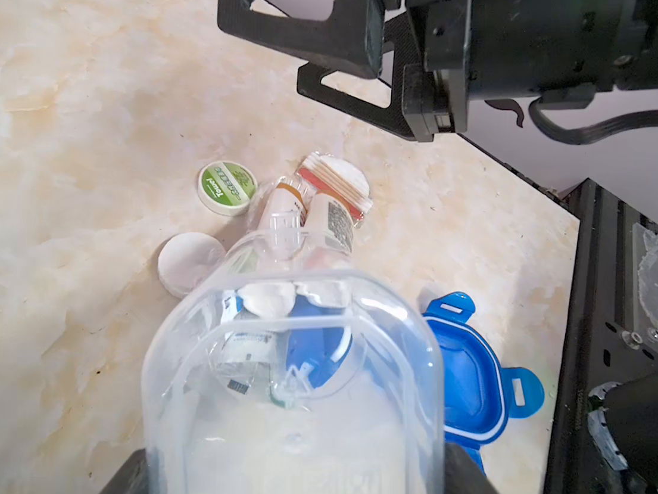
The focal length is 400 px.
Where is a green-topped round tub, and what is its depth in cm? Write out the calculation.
Position in the image: (227, 188)
Edges: (199, 173), (250, 201)
Size in pixels = √((250 − 199)² + (201 − 173)²) = 58 px
True size ≈ 4.5 cm
Depth = focal length × true size ÷ size in pixels = 400 × 4.5 ÷ 58 = 31.0 cm
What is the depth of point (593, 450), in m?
0.276
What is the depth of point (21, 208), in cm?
25.5
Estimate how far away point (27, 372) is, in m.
0.208
